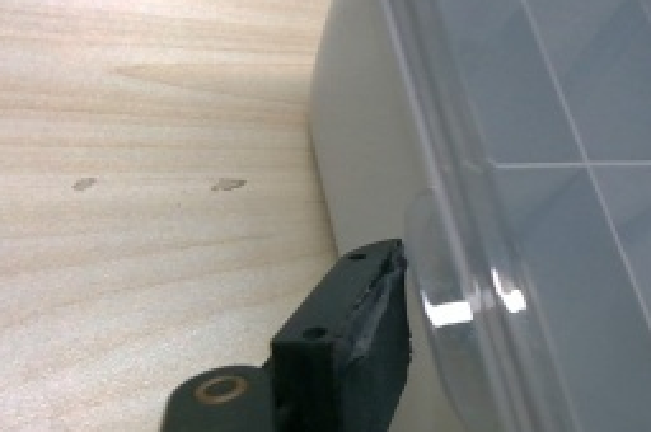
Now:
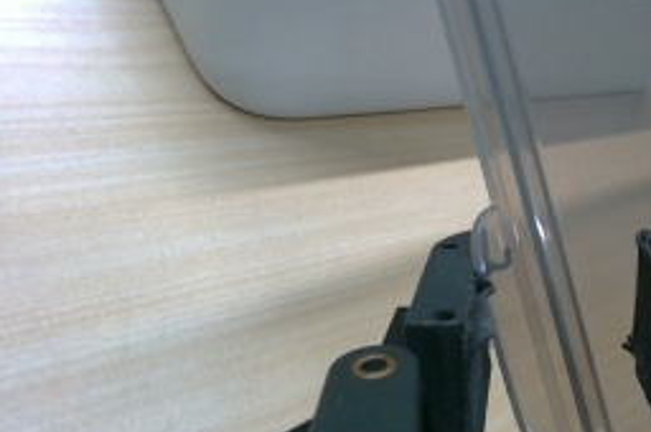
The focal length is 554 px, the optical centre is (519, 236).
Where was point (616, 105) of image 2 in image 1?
out of view
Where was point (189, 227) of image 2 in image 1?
out of view
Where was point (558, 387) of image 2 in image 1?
moved
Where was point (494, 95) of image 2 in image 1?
moved
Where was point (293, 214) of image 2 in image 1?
out of view
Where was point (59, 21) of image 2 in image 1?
out of view
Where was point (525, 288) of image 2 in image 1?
moved
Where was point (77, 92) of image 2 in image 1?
out of view
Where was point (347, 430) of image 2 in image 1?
on the gripper
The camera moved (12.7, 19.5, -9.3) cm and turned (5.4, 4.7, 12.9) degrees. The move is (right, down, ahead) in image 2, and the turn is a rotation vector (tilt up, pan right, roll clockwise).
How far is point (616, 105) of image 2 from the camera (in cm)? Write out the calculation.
Same point in image 1: out of view, so can't triangulate
Depth by eye ≈ 18.8 cm
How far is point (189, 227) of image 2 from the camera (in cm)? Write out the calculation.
Same point in image 1: out of view, so can't triangulate
Depth by eye ≈ 17.7 cm
